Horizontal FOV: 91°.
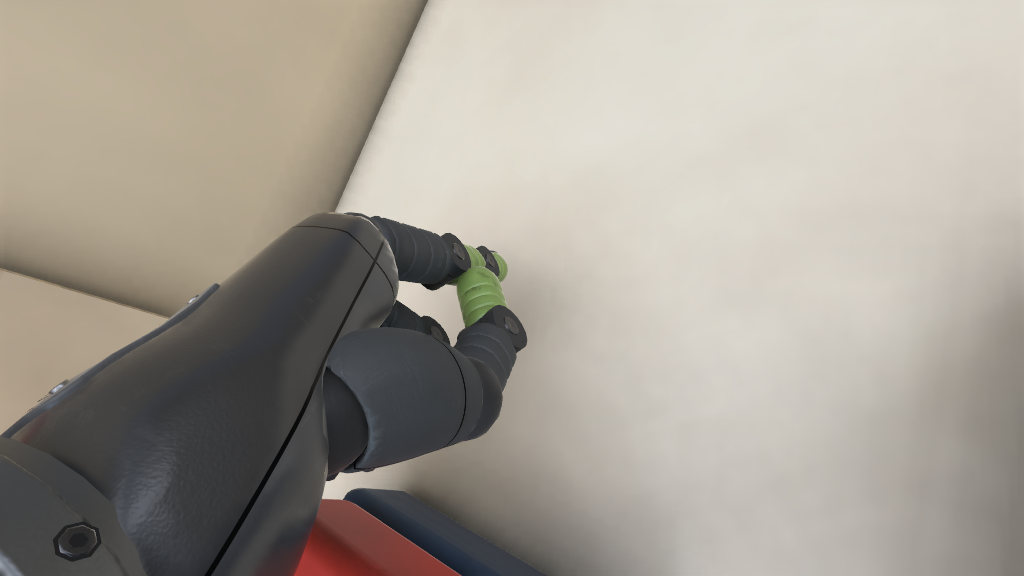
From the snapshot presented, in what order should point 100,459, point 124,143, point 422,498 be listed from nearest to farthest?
point 100,459 → point 422,498 → point 124,143

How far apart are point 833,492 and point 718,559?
4.3 centimetres

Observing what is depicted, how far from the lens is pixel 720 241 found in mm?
208

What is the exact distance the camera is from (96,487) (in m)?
0.061

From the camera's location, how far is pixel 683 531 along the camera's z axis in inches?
7.01

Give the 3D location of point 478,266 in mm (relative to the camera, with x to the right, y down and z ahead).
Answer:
(-12, -8, 182)

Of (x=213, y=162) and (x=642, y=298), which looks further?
(x=213, y=162)

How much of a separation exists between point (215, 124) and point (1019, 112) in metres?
0.384

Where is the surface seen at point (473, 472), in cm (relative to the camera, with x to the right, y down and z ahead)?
(-1.8, 8.4, 23.2)

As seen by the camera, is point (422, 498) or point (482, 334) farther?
point (422, 498)

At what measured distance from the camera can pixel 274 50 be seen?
337mm

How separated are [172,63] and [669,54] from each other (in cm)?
27.9

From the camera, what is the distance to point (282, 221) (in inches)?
14.07

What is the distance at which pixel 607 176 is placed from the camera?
0.825 feet

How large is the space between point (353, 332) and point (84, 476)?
0.049 metres

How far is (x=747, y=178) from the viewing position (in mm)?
212

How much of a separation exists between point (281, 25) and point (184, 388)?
1.127 ft

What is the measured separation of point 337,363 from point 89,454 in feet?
0.125

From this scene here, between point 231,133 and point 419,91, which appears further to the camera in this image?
point 419,91

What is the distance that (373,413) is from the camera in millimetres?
95

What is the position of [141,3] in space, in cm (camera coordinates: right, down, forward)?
(-20.3, -15.6, 27.8)

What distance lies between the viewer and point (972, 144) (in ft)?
0.567

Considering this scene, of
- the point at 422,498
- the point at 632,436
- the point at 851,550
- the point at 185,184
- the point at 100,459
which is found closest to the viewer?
the point at 100,459
